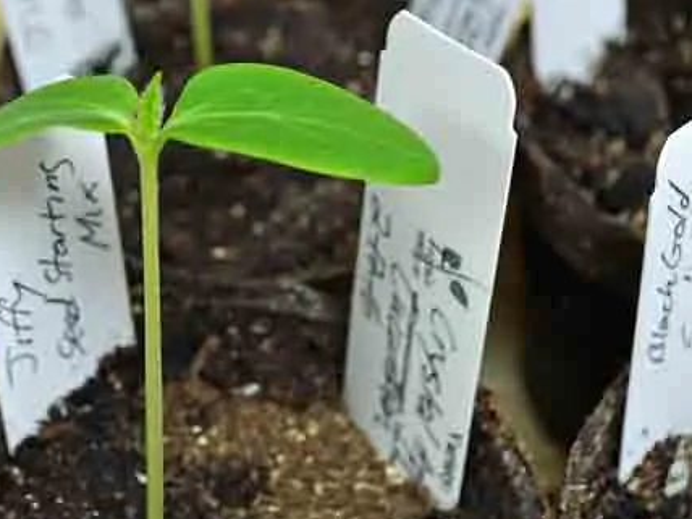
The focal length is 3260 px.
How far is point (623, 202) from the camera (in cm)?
49.7
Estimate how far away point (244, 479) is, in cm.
46.4
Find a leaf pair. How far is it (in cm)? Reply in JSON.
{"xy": [204, 122], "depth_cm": 38.4}
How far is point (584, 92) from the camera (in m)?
0.519
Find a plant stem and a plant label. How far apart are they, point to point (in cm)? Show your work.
Plant stem: pixel (152, 424), depth ≈ 41.6 cm
Plant label: pixel (432, 259), depth ≈ 43.8 cm
Offset across the image ≈ 4.2 cm
Depth offset = 43.8 - 41.6 = 2.2 cm
Distance = √(offset across the image² + depth offset²) = √(4.2² + 2.2²) = 4.7 cm
